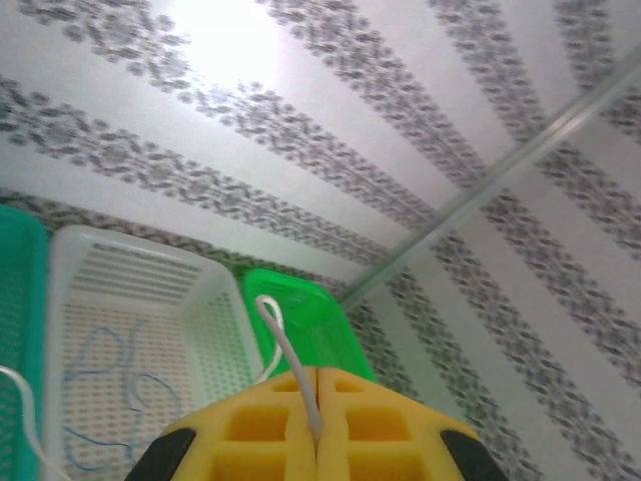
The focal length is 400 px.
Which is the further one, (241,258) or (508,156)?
(508,156)

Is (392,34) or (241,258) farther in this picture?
(241,258)

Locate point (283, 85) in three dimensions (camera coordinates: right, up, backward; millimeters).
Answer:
(-37, 195, -485)

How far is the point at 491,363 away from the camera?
29.70 inches

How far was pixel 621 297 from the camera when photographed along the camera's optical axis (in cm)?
64.9

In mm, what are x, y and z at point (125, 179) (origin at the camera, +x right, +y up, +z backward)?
(-239, 81, -498)

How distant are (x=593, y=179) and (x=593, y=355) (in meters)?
0.311

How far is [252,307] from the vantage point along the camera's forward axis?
25.32 inches

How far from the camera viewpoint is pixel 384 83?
54.2cm

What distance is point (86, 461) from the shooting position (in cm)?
41.5

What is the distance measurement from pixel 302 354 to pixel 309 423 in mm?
768

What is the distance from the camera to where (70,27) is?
0.354 m

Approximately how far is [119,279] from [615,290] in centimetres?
78.9

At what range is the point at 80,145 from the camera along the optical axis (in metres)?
0.441

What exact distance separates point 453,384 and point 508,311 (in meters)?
0.183

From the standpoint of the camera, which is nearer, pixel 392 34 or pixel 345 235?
pixel 392 34

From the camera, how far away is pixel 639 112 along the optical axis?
2.252ft
